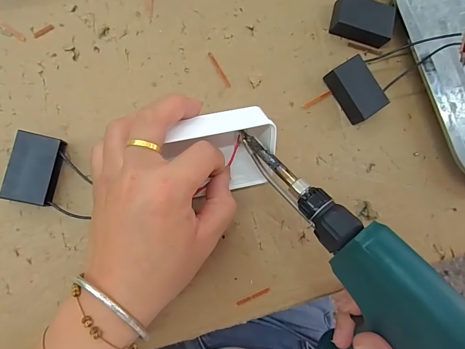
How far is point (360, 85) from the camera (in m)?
0.252
